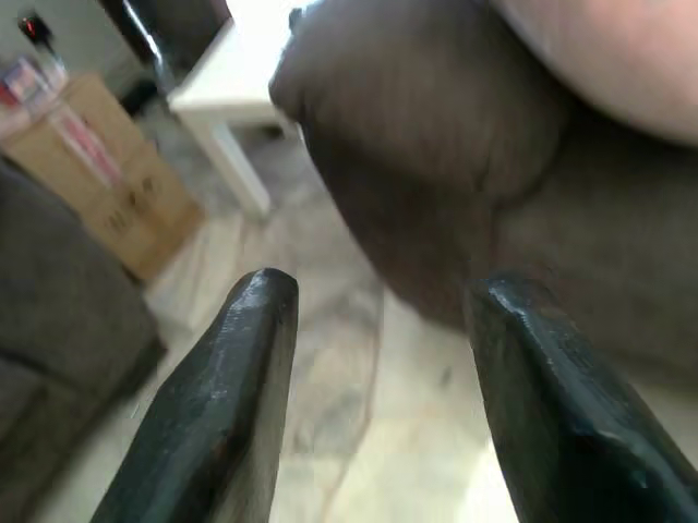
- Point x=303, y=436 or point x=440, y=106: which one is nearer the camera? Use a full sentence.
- Of point x=303, y=436 and point x=440, y=106, the camera is closer to point x=440, y=106.
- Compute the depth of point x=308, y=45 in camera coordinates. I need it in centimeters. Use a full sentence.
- From the viewpoint of this photo, point x=308, y=45 is 39.7 centimetres away.
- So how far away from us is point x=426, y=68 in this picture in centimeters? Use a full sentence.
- In this image, the depth of point x=426, y=68 is roughly 36.1 centimetres.
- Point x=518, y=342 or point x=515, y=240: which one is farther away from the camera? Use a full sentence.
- Of point x=518, y=342 and point x=515, y=240, the more distant from the viewpoint is point x=515, y=240.
